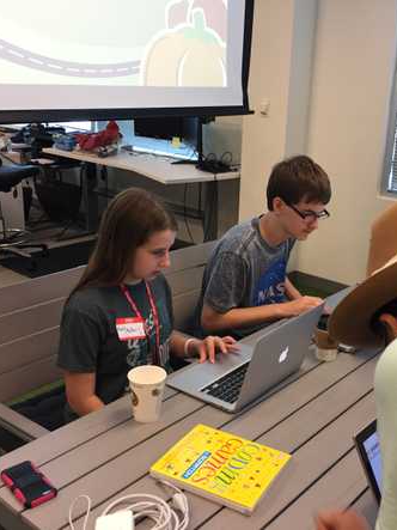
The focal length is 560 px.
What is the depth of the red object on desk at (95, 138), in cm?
472.3
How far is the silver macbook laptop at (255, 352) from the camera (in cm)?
131.4
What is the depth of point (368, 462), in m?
0.957
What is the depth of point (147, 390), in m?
1.148
